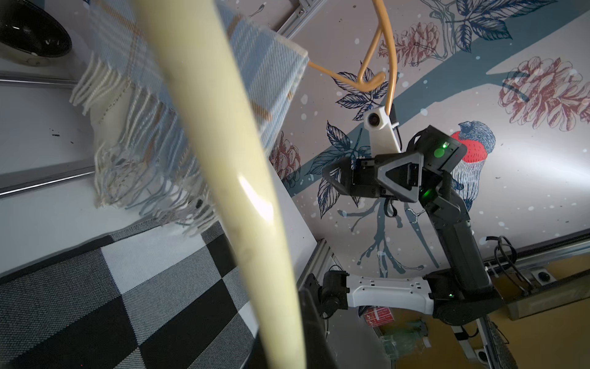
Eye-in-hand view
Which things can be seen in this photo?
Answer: There is a fringed plaid scarf, a black and white checkered cloth, a robot arm, a pale yellow bar, a thin orange curved object, and a wall decorated with plants and a bird.
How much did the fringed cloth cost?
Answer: I can't tell its price from the photo.
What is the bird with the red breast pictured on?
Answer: The patterned wall
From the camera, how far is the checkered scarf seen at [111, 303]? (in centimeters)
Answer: Somewhere near 29.6 cm.
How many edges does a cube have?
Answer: Twelve edges
